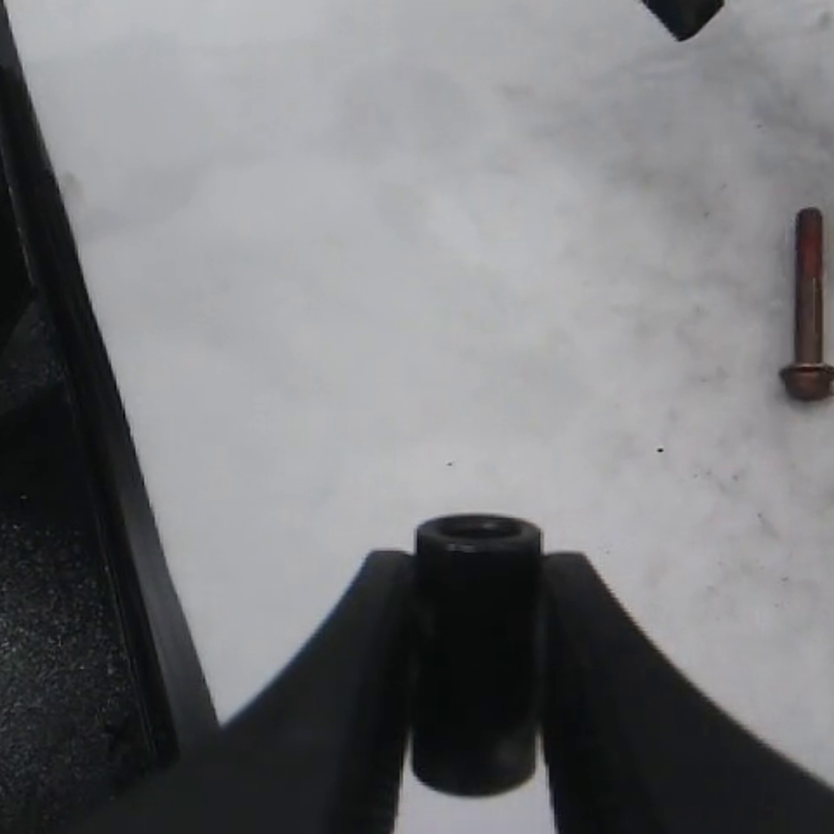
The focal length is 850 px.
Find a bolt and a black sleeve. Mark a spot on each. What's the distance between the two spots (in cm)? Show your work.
Bolt: pixel (808, 304), depth ≈ 32.6 cm
Black sleeve: pixel (476, 652), depth ≈ 10.5 cm
Gap in the image plane ≈ 14.0 cm
Depth gap = 32.6 − 10.5 = 22.1 cm
Distance = √(gap in the image plane² + depth gap²) = √(14.0² + 22.1²) = 26.2 cm
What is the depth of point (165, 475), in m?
0.342
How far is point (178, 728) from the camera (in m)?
0.310
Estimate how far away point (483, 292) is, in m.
0.349
